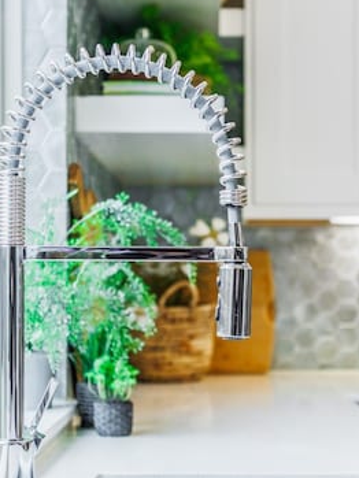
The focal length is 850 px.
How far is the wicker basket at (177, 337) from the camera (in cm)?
253.5
